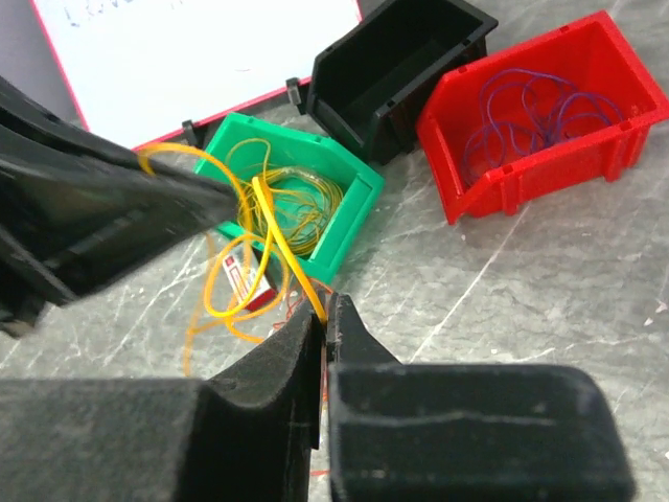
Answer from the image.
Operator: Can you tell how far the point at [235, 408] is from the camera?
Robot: Maybe 4.2 centimeters.
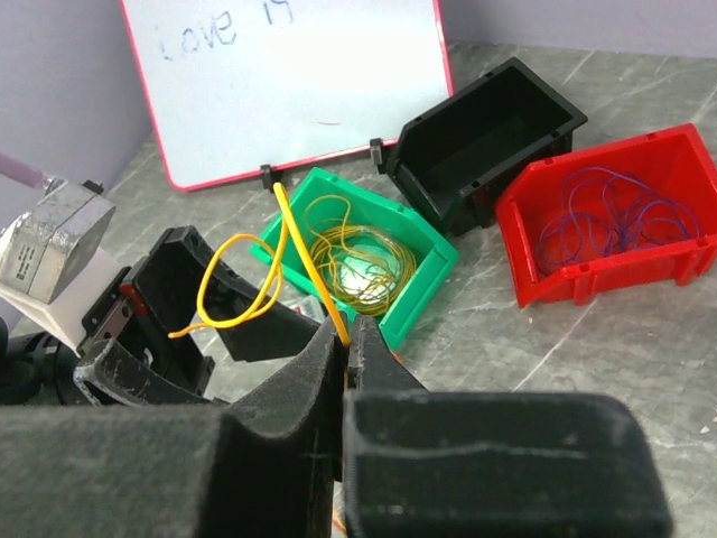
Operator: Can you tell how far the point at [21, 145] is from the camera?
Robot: Maybe 67.9 centimeters.
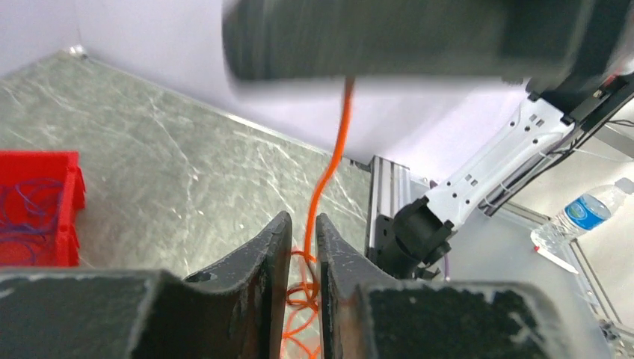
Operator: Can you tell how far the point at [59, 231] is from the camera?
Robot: Maybe 34.0 centimeters.
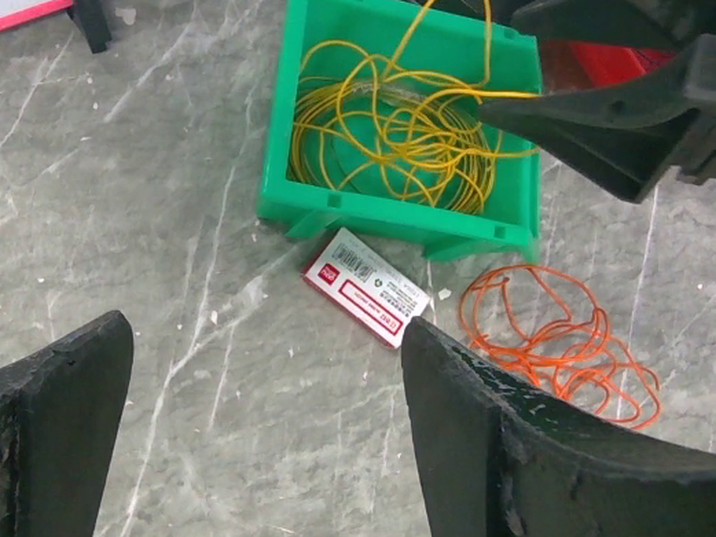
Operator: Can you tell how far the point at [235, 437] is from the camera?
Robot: Maybe 32.7 centimeters.
